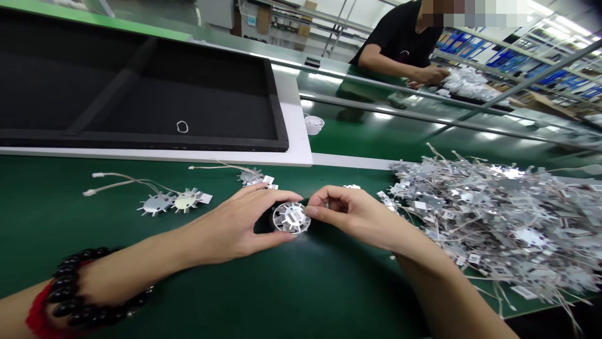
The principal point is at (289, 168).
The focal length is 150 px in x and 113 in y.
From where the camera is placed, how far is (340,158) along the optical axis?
1.009 ft

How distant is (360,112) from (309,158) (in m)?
1.315

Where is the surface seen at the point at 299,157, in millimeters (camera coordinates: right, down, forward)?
(19, -28, 276)

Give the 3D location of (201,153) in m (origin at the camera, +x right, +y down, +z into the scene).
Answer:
(-0.154, -0.034, 0.256)

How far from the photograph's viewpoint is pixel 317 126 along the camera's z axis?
13.47 inches

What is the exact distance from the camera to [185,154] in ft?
0.839

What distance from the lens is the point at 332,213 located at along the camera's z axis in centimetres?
16.9

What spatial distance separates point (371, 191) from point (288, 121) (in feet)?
0.840

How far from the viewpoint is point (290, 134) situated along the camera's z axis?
1.010 feet

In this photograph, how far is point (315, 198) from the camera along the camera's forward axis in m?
0.190

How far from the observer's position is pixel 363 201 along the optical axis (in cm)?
16.3

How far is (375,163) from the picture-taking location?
0.329m

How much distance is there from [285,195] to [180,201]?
14.0 centimetres

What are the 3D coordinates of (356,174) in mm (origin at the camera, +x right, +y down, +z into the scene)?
(139, 17, 303)

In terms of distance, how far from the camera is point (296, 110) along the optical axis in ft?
1.156
